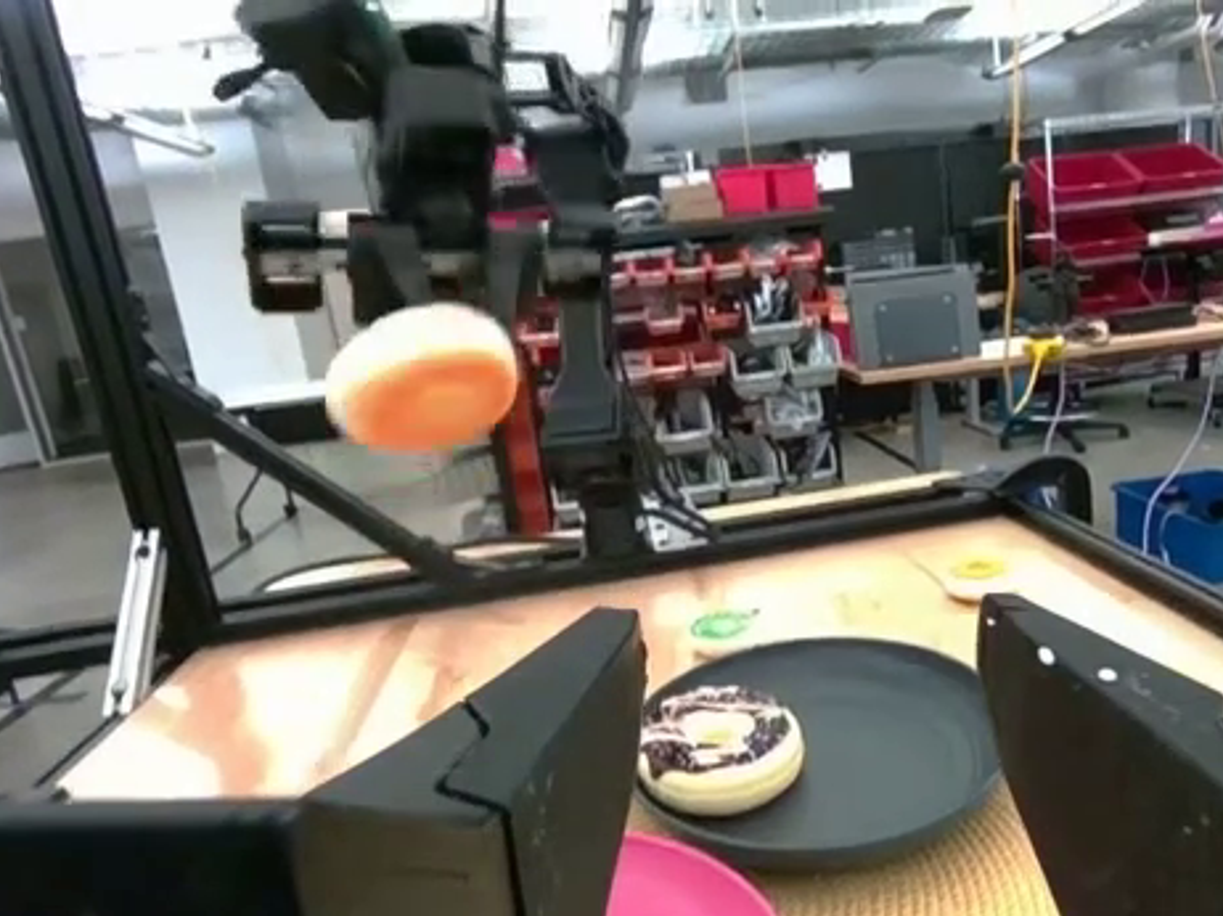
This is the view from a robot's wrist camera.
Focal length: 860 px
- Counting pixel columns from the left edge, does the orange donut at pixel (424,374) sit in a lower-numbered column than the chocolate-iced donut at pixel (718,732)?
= yes
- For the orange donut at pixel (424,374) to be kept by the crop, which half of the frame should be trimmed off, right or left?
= right
